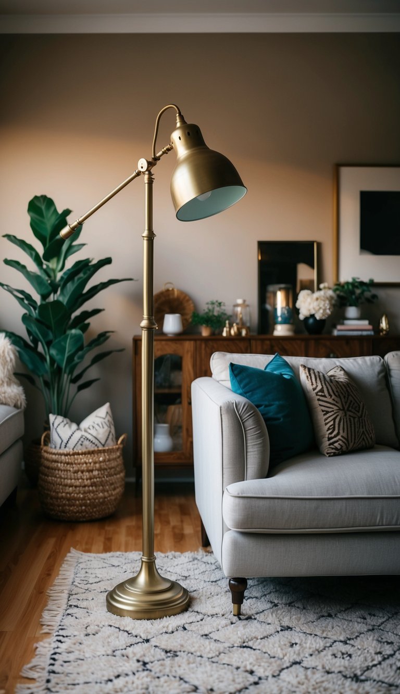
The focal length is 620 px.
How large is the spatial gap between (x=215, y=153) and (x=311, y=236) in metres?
2.42

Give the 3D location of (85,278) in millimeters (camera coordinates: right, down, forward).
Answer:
(-629, -379, 3414)

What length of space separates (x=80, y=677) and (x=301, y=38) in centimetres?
377

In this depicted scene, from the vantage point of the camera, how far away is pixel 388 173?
3.99 meters

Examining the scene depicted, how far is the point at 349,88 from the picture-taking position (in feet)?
13.1

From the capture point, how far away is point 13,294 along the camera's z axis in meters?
3.40

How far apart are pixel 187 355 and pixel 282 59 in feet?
6.59

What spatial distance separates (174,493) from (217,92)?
2.52 m

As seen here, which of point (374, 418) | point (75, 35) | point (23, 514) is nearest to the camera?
point (374, 418)

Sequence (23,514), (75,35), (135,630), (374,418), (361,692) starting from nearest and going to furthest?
(361,692) → (135,630) → (374,418) → (23,514) → (75,35)

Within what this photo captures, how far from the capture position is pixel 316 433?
2.40 m

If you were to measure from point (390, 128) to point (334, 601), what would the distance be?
3050mm

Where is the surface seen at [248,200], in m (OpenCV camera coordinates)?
(0.31, -0.94, 3.96)

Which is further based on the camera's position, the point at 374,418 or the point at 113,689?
the point at 374,418

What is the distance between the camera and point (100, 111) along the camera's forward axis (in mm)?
3898

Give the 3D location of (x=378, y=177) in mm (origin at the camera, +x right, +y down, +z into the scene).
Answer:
(1149, -1090, 3994)

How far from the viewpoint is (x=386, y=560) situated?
2.03 metres

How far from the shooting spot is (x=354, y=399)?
244 centimetres

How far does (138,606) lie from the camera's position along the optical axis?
201cm

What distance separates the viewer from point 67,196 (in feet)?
12.8

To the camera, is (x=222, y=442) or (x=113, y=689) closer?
(x=113, y=689)

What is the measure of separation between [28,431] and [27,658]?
7.33 feet

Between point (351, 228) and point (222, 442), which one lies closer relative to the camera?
point (222, 442)
